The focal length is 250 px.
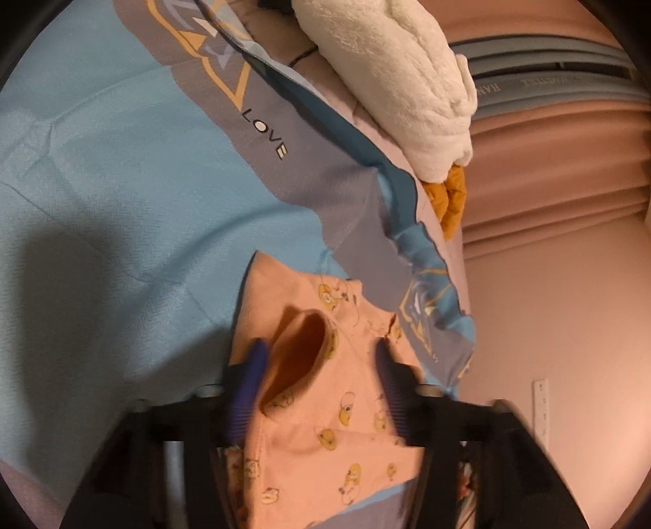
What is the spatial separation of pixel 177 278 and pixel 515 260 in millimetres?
1754

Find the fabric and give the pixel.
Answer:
[306,346]

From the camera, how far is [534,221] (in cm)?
112.9

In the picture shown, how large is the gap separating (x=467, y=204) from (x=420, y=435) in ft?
4.74

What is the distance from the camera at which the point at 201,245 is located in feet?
0.42

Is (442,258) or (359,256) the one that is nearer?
(359,256)

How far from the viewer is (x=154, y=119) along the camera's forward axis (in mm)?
109

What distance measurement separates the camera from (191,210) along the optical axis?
0.13m

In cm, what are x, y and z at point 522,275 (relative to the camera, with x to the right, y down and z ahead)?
(122.5, -2.2, 121.0)

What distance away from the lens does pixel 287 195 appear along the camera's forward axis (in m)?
0.21

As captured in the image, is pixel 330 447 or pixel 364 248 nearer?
pixel 330 447

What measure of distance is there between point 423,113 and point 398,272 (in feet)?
0.84

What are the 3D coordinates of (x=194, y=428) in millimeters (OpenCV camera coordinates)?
(-40, 46, 60)

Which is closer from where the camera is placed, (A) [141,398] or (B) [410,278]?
(A) [141,398]

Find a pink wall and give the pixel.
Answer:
(570, 326)

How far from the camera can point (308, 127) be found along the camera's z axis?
0.888 feet

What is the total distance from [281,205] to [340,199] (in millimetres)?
82

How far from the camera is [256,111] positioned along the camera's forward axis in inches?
7.80

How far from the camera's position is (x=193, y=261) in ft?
0.40
